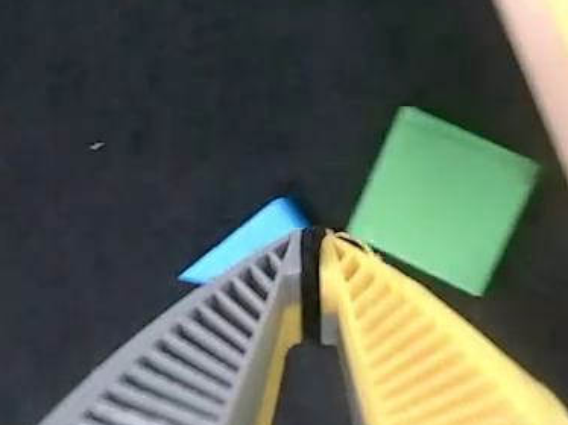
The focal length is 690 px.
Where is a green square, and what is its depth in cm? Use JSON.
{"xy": [441, 199], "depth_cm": 16.5}
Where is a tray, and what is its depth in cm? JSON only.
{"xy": [529, 41], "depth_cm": 16.4}
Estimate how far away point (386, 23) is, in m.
0.17
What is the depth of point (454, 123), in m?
0.17
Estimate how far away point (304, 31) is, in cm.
17.8
